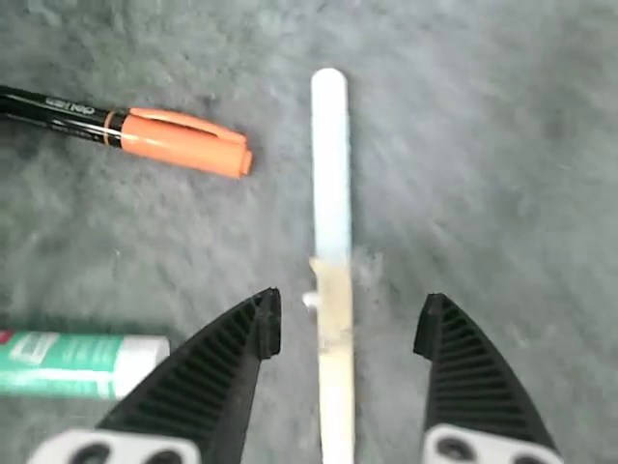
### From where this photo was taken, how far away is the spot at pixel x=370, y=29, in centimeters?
16.0 cm

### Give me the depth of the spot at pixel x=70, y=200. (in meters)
0.154 m

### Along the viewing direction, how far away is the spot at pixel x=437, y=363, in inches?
3.9 in

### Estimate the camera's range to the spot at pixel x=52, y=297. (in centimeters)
15.5 cm

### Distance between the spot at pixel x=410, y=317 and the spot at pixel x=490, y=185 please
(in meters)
0.059 m

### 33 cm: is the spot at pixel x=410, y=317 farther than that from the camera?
no

